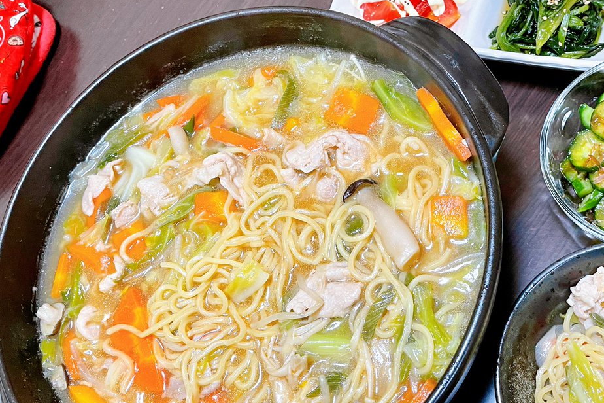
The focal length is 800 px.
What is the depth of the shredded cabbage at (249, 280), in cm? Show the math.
Endpoints: (260, 264), (233, 300)
Actual span ~ 2.5 cm
Span in the image = sqrt((260 - 233)**2 + (300 - 264)**2) = 45 px
Depth = focal length * actual span / span in the image = 800 * 2.5 / 45 = 44.4 cm
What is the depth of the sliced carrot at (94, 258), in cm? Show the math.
Endpoints: (67, 249), (114, 268)
Actual span ~ 2.9 cm
Span in the image = sqrt((114 - 67)**2 + (268 - 249)**2) = 51 px
Depth = focal length * actual span / span in the image = 800 * 2.9 / 51 = 45.5 cm
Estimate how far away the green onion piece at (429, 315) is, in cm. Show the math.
Endpoints: (420, 282), (444, 347)
Actual span ~ 3.7 cm
Span in the image = sqrt((444 - 420)**2 + (347 - 282)**2) = 69 px
Depth = focal length * actual span / span in the image = 800 * 3.7 / 69 = 42.9 cm
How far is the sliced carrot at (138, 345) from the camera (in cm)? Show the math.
Endpoints: (130, 286), (158, 394)
Actual span ~ 6.2 cm
Span in the image = sqrt((158 - 130)**2 + (394 - 286)**2) = 112 px
Depth = focal length * actual span / span in the image = 800 * 6.2 / 112 = 44.3 cm
